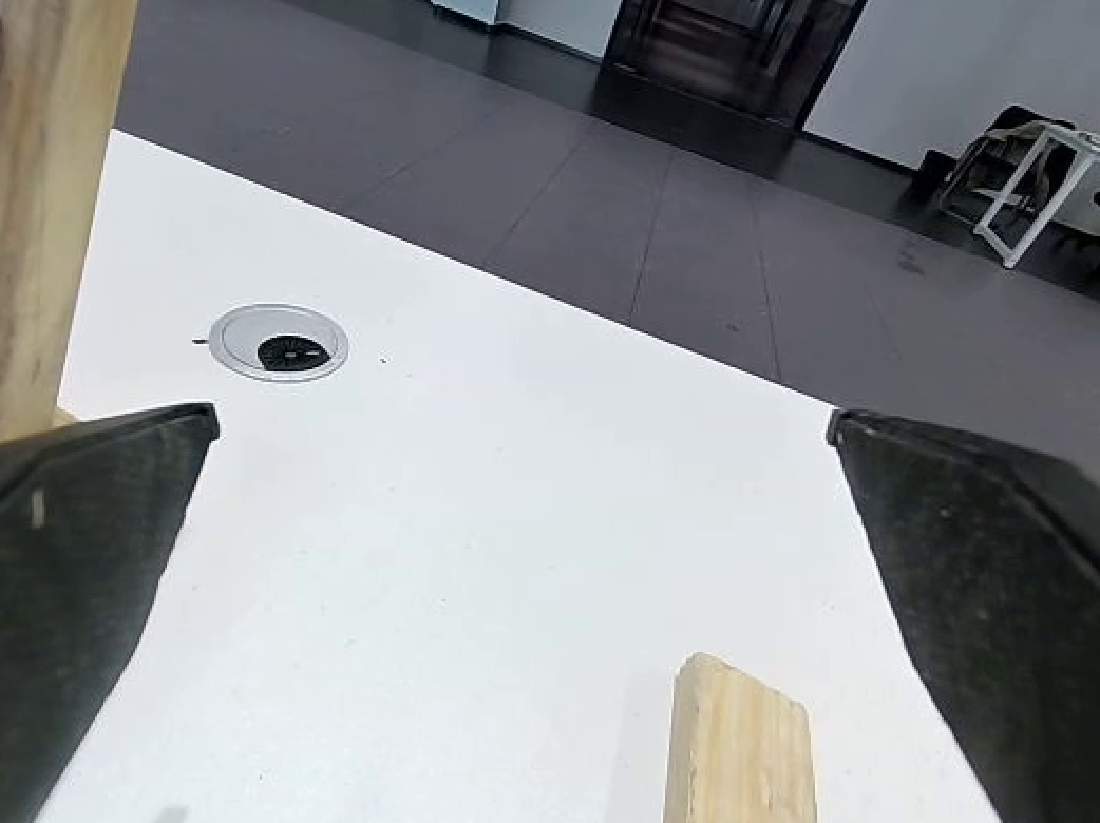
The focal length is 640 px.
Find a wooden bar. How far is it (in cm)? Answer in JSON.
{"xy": [737, 777], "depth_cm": 18.0}
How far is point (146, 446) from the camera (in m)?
0.08
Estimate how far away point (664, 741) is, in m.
0.19
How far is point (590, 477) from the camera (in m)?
0.28
